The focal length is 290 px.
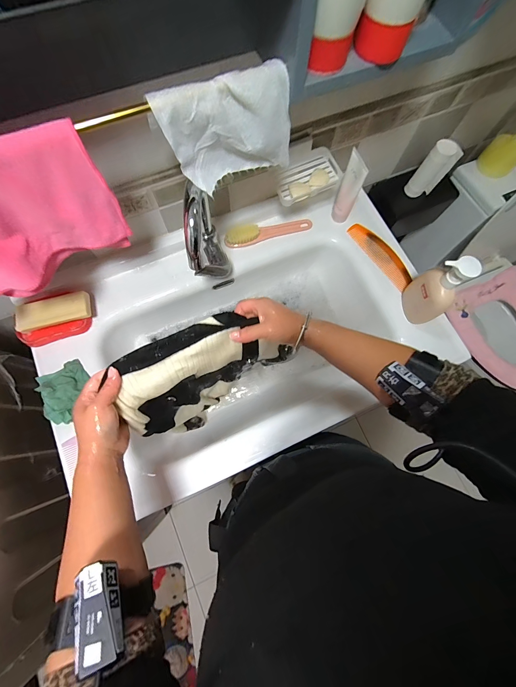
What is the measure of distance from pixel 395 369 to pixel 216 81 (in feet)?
1.210

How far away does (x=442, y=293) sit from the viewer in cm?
51.2

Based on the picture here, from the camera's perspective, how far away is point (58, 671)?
0.777 feet

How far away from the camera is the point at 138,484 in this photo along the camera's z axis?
0.523 metres

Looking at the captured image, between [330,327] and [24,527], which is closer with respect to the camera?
[330,327]

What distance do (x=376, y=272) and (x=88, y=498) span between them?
2.115 feet

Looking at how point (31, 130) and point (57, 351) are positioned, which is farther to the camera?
point (57, 351)

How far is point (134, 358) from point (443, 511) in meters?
0.415

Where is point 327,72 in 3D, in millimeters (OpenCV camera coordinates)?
(82, -319, 341)

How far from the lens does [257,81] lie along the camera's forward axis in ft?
1.046

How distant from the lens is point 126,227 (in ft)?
1.411

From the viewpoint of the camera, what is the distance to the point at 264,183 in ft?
2.051

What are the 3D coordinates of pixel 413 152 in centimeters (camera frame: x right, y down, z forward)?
(39.3, -48.6, 73.6)

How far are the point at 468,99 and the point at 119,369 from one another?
36.62 inches

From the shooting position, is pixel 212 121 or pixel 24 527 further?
pixel 24 527

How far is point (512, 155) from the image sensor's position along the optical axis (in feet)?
2.501

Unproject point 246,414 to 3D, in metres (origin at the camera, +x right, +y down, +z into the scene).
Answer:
(-0.025, 0.163, 0.667)

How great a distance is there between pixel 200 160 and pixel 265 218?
0.317m

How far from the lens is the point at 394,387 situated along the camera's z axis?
0.314m

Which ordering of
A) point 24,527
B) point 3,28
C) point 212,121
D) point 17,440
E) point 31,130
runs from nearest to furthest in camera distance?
1. point 31,130
2. point 212,121
3. point 3,28
4. point 24,527
5. point 17,440

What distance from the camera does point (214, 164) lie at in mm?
398

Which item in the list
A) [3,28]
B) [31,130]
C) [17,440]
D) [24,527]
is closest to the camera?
[31,130]

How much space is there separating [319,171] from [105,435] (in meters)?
0.587
